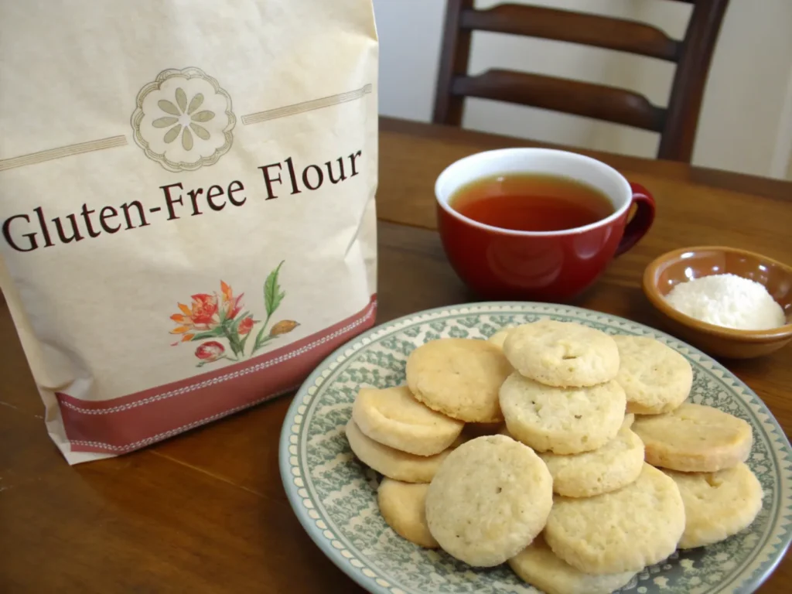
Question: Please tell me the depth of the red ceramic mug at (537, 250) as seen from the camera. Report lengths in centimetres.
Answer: 54.6cm.

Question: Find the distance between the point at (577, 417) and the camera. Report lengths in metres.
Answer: 0.451m.

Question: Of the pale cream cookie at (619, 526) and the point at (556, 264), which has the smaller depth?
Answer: The pale cream cookie at (619, 526).

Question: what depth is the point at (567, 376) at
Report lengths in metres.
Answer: 0.458m.

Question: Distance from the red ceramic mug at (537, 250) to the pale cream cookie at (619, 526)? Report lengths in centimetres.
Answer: 16.7cm.

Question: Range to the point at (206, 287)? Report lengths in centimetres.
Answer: 48.5cm.

